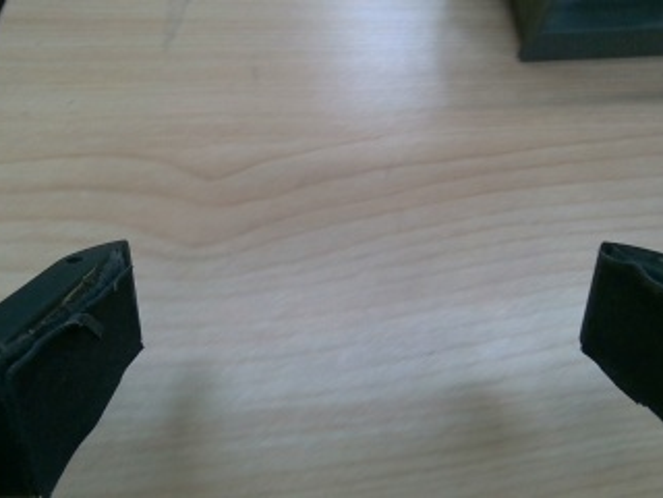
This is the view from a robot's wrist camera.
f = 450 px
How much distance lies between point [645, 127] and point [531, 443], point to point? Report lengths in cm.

12.4 centimetres

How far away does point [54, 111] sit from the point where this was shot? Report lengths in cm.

15.7 centimetres

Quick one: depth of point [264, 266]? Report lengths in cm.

13.0 centimetres

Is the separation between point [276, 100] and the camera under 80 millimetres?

nope

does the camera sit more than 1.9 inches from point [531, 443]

yep

